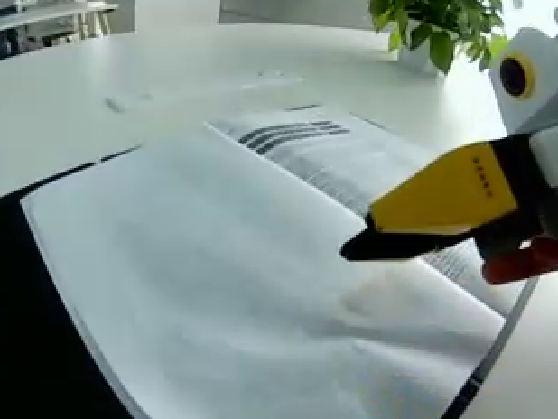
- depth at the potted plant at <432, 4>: 27.6 inches
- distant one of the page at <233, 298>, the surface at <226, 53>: The surface at <226, 53>
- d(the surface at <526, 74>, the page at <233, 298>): 8.0 inches
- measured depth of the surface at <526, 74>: 6.6 inches
